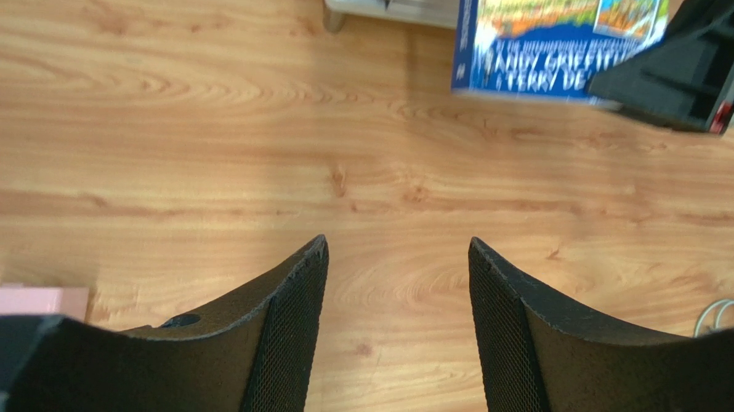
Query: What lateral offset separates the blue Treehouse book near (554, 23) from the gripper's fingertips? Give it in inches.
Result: 4.1 inches to the right, roughly.
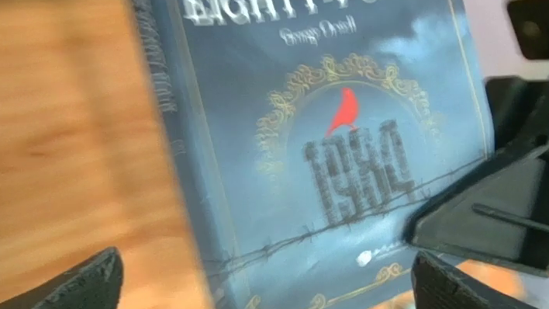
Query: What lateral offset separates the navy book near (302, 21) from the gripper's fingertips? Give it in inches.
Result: 0.5 inches to the right, roughly.
